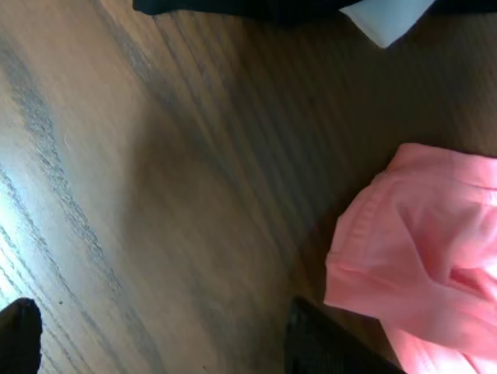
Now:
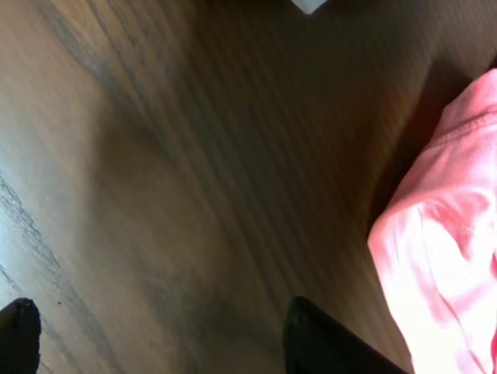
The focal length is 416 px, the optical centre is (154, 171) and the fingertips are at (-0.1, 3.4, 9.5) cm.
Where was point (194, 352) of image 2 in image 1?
out of view
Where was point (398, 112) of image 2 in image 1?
[468, 142]
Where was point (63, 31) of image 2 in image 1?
[135, 58]
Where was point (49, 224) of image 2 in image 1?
[111, 241]
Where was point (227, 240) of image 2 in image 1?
[285, 265]
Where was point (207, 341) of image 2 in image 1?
[260, 369]
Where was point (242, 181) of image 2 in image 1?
[303, 207]
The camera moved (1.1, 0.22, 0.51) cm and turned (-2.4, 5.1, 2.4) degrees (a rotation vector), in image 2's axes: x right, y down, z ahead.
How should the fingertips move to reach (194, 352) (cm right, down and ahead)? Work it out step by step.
Same point in image 1: out of view, so can't triangulate
Depth by eye ≈ 19.8 cm
Right of the camera = (x - centre x) · depth / focal length = (194 - 154) · 19.8 / 416 = 1.9 cm
Down from the camera = (y - centre y) · depth / focal length = (352 - 171) · 19.8 / 416 = 8.6 cm
Offset = (right, down, depth) - fingertips = (1.9, 8.6, 19.8) - (-0.1, 3.4, 9.5) = (2.0, 5.2, 10.3) cm
Would closing now pinch that exact spot? no
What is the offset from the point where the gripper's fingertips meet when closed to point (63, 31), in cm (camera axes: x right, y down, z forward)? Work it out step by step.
Same point in image 1: (135, 58)
Lens distortion: small
With the camera's turn undone = (135, 58) rotated by (2.4, -5.1, -2.4) degrees = (92, 40)
Parallax in x = 92 - 63 = 29 px
Pixels from centre = 92 - 154 = -62 px
Depth = (focal length · move right - pixels from centre · move ahead) / parallax = (416 · 1.1 - (-62) · 0.51) / 29 = (457.6 - (-31.62)) / 29 = 489.22 / 29 = 16.9 cm
Right of the camera = (x - centre x) · depth / focal length = (63 - 154) · 16.9 / 416 = -3.7 cm
Down from the camera = (y - centre y) · depth / focal length = (31 - 171) · 16.9 / 416 = -5.7 cm
Offset = (right, down, depth) - fingertips = (-3.7, -5.7, 16.9) - (-0.1, 3.4, 9.5) = (-3.6, -9.1, 7.4) cm
Would closing now pinch that exact spot? no
